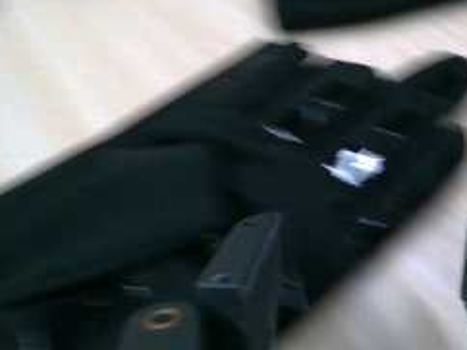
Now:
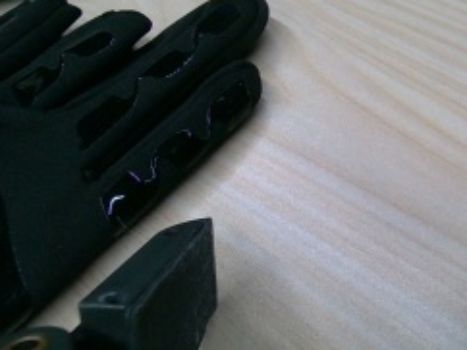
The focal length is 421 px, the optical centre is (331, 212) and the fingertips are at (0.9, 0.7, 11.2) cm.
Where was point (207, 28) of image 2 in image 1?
[427, 89]
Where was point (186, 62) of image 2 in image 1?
[409, 119]
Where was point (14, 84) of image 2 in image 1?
[266, 117]
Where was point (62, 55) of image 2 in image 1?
[305, 96]
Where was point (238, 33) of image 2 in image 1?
[452, 98]
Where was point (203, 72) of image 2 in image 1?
[421, 129]
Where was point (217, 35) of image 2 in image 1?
[434, 98]
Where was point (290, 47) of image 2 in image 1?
out of view
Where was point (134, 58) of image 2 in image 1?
[366, 111]
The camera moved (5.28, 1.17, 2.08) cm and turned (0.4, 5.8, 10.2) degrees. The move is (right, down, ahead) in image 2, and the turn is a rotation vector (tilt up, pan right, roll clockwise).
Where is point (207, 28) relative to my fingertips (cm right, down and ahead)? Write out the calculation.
In image 1: (427, 89)
Lens distortion: small
Corrected for the turn = (427, 89) rotated by (-0.4, -5.8, -10.2) degrees = (361, 83)
Disparity in x = 361 - 207 = 154 px
Pixels from centre = 361 - 331 = 30 px
Depth = (focal length * move right - pixels from centre * move ahead) / disparity = (421 * 5.28 - 30 * 2.08) / 154 = (2222.88 - 62.4) / 154 = 2160.48 / 154 = 14.0 cm
Right of the camera = (x - centre x) * depth / focal length = (207 - 331) * 14.0 / 421 = -4.1 cm
Down from the camera = (y - centre y) * depth / focal length = (28 - 212) * 14.0 / 421 = -6.1 cm
Offset = (right, down, depth) - fingertips = (-4.1, -6.1, 14.0) - (0.9, 0.7, 11.2) = (-5.0, -6.8, 2.8) cm
Would closing now pinch that exact spot? no
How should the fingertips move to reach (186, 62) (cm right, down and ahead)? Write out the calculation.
In image 1: (409, 119)
Lens distortion: small
Corrected for the turn = (409, 119) rotated by (-0.4, -5.8, -10.2) degrees = (349, 115)
Disparity in x = 349 - 186 = 163 px
Pixels from centre = 349 - 331 = 18 px
Depth = (focal length * move right - pixels from centre * move ahead) / disparity = (421 * 5.28 - 18 * 2.08) / 163 = (2222.88 - 37.44) / 163 = 2185.44 / 163 = 13.4 cm
Right of the camera = (x - centre x) * depth / focal length = (186 - 331) * 13.4 / 421 = -4.6 cm
Down from the camera = (y - centre y) * depth / focal length = (62 - 212) * 13.4 / 421 = -4.8 cm
Offset = (right, down, depth) - fingertips = (-4.6, -4.8, 13.4) - (0.9, 0.7, 11.2) = (-5.5, -5.5, 2.2) cm
Would closing now pinch that exact spot? no
